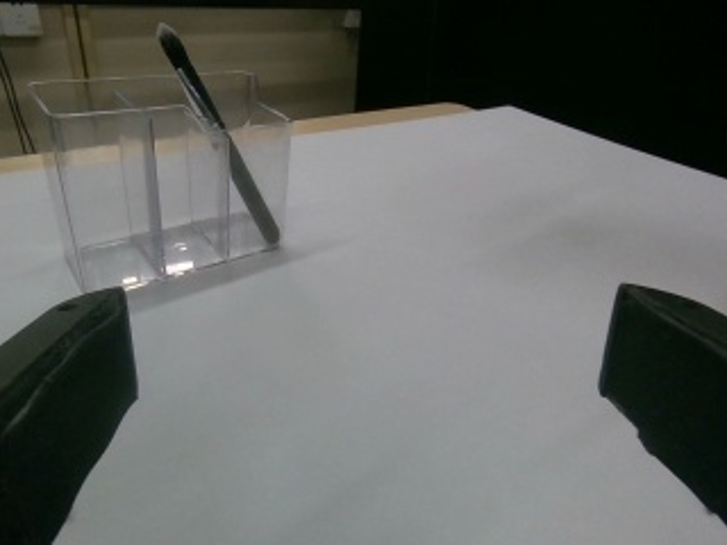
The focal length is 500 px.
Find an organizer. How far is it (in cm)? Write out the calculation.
Pixel: (155, 221)
Opposite edges: (157, 75), (175, 274)
Size in pixels = √((175 - 157)² + (274 - 75)²) = 200 px
True size ≈ 11.5 cm
Depth = focal length × true size / size in pixels = 500 × 11.5 / 200 = 28.8 cm
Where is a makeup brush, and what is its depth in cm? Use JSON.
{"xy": [171, 46], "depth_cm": 27.3}
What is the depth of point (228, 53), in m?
1.57
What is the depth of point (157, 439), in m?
0.20
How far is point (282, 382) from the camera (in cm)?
23.1
